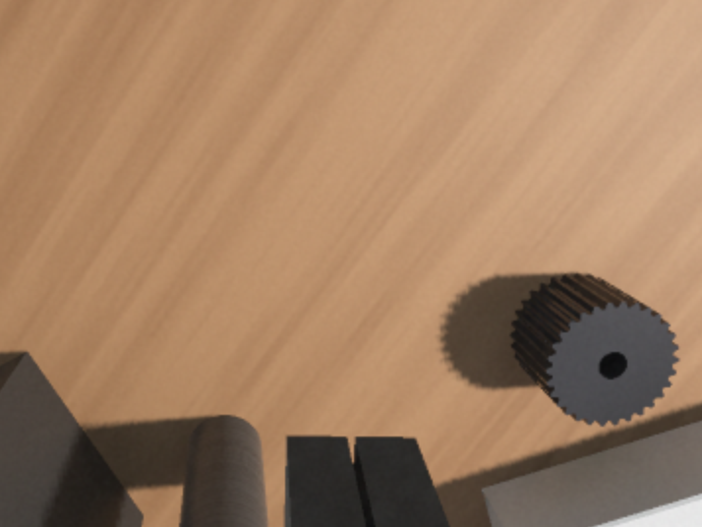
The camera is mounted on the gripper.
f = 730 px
* **the gear @ (x=577, y=341) camera distance:** 17.1 centimeters
* **depth to the cylinder @ (x=223, y=522):** 14.4 centimeters
* **the spot at (x=447, y=290) z-depth:** 18.7 centimeters
* **depth at the spot at (x=683, y=197):** 19.0 centimeters
* **the cylinder @ (x=223, y=522) distance from the gear @ (x=577, y=341):** 8.7 centimeters
* **depth order the spot at (x=69, y=504) vs the spot at (x=598, y=468) - farther:** The spot at (x=598, y=468)
